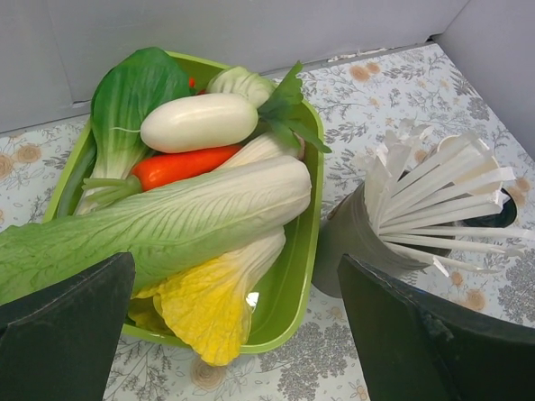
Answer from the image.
Prompt: From the tips of the fingers, how far forward along the approach axis is the green bowl near x=284, y=288?
Response: 120 mm

Prompt: Side offset from my fingertips to the green bowl near x=284, y=288?
Response: 52 mm to the right

